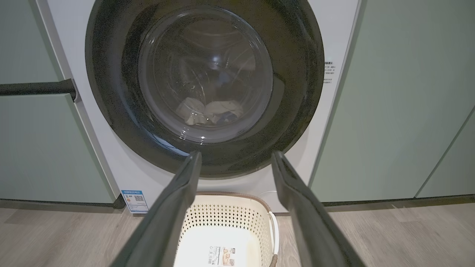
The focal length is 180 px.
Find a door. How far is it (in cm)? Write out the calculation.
Position in the image: (111, 92)
Edge pixels: (91, 89), (321, 89)
Apparent size = 321 - 91 = 230 px
Actual size ~ 47.0 cm
Distance from the camera = focal length * actual size / apparent size = 180 * 47.0 / 230 = 36.8 cm
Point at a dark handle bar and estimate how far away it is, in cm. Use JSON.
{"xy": [37, 88], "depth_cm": 40.1}
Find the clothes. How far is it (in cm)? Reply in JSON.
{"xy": [209, 111], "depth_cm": 46.5}
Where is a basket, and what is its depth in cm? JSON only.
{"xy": [226, 222], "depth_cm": 60.2}
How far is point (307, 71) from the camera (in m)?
0.352
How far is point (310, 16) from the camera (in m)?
0.309
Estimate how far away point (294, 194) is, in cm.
7.6
